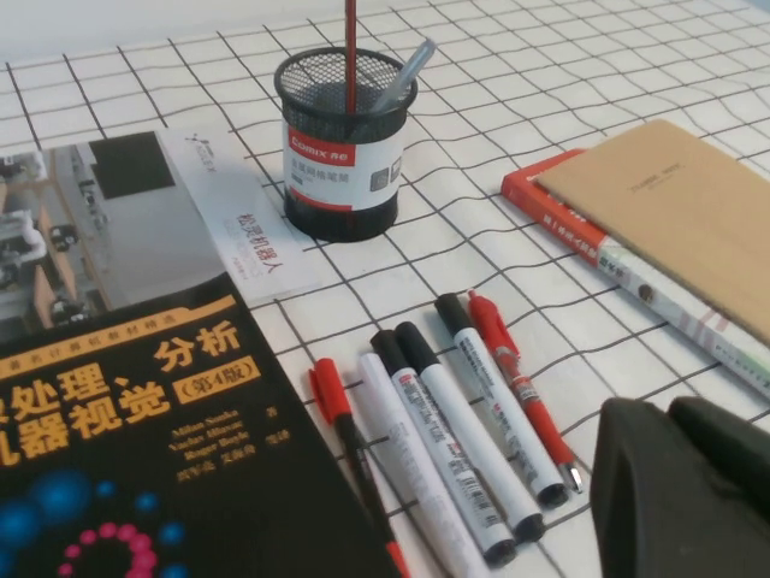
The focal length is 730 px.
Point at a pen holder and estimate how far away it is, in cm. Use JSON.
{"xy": [341, 155], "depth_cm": 42.4}
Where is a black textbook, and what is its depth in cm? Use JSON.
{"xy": [164, 452], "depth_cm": 31.4}
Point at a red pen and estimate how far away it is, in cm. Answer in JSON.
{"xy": [485, 313], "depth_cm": 40.9}
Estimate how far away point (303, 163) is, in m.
0.43
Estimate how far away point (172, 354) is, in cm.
35.1
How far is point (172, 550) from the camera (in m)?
0.28
